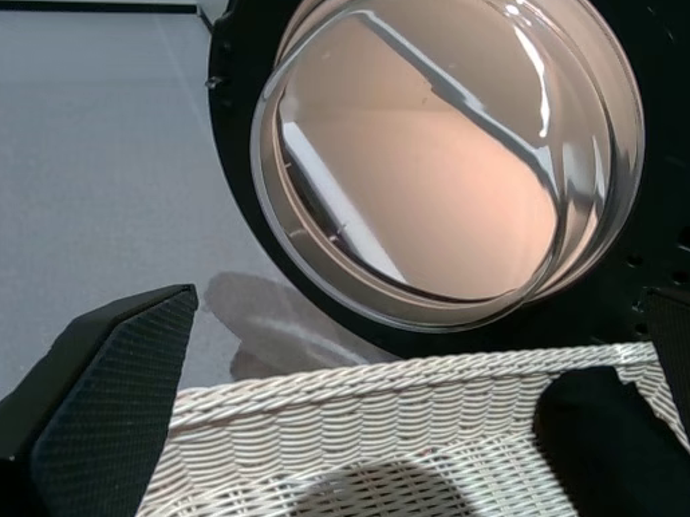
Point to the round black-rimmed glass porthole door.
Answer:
[450,126]

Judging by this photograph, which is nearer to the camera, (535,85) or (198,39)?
(535,85)

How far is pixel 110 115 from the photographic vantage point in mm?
1087

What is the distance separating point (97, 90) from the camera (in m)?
1.140

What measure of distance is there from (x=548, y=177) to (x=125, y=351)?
320 millimetres

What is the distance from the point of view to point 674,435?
0.328 meters

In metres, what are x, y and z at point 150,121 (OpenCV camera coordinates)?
(-0.403, -0.285, 1.099)

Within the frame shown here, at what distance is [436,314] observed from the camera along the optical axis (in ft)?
1.369

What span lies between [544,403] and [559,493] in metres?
0.059

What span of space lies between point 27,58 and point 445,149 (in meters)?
1.176

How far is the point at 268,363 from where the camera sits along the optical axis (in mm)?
745

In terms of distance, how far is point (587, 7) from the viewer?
291mm

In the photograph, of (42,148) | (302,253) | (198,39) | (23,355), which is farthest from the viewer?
(198,39)

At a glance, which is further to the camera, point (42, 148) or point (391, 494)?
point (42, 148)

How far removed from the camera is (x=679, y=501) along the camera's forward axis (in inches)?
11.66

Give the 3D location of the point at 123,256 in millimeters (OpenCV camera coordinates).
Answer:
(-347, -3, 835)

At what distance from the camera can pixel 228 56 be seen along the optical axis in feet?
1.392

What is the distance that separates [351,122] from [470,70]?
97 mm
